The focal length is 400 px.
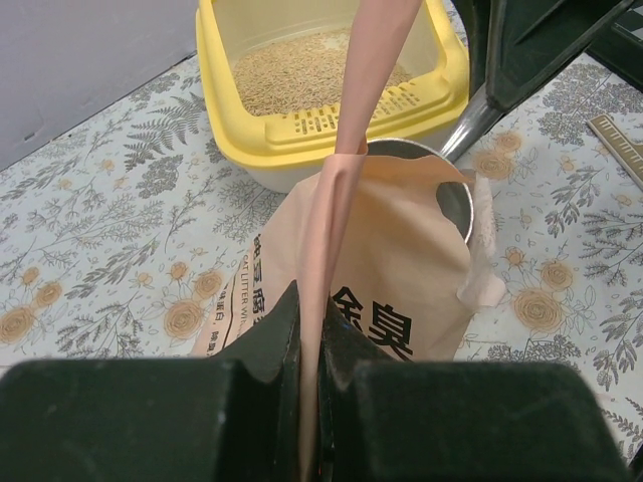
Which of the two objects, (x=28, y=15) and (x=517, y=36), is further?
(x=28, y=15)

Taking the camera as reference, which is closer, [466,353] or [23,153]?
[466,353]

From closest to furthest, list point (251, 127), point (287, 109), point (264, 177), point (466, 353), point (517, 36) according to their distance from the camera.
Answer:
point (517, 36) → point (466, 353) → point (251, 127) → point (264, 177) → point (287, 109)

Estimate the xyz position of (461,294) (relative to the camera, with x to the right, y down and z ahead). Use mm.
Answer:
(57, 19, 152)

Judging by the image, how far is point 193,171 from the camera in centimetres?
48.5

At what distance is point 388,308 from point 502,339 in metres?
0.227

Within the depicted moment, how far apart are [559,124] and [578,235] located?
0.156 m

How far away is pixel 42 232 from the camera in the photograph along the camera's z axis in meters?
0.463

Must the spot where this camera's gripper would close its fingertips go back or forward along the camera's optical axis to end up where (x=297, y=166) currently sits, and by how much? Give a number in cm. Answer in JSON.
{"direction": "forward", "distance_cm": 21.4}

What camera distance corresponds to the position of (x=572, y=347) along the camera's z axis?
326mm

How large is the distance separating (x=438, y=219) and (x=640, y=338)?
30.5 cm

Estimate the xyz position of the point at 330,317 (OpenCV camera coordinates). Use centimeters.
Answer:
(0.4, 1.9, 10.5)

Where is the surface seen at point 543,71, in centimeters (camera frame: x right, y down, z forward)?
(11.8, -8.9, 20.1)

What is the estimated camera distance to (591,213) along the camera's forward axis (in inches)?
15.36

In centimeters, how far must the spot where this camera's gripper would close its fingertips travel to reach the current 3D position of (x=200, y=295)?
27.1

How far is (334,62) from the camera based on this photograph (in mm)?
539

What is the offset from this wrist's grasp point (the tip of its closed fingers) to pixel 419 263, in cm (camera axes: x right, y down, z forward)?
(4.2, -1.1, 0.0)

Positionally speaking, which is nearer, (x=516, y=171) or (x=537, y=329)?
(x=537, y=329)

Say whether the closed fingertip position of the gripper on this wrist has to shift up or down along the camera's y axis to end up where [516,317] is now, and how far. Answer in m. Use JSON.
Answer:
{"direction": "down", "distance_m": 0.047}

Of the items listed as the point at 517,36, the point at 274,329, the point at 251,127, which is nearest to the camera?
the point at 274,329

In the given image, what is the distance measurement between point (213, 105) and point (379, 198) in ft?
1.075

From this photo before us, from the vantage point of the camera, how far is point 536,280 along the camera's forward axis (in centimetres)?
36.1

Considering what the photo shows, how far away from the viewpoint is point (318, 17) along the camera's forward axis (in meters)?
0.595

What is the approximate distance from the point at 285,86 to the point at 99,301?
334 mm

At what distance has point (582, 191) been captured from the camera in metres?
0.405

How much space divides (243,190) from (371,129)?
0.563ft

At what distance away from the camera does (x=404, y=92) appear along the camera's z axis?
1.257ft
